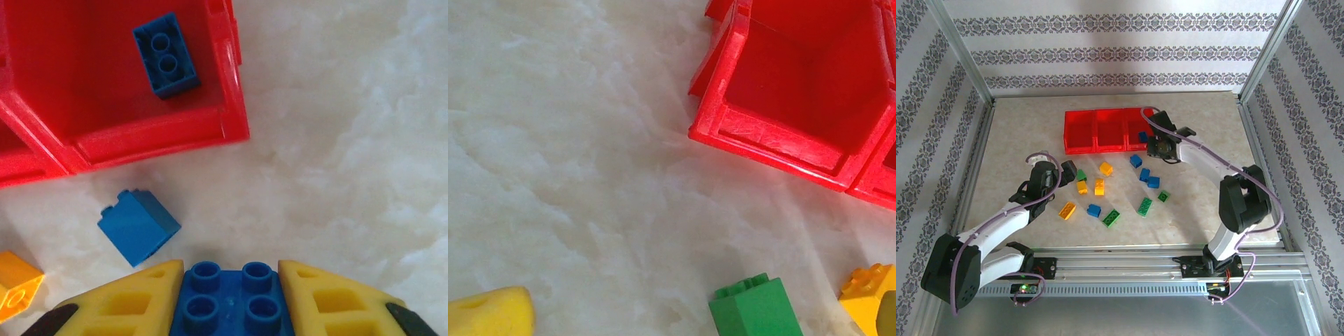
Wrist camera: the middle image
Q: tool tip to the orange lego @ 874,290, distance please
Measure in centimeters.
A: ~16.6 centimeters
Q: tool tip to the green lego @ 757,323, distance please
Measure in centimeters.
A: ~9.2 centimeters
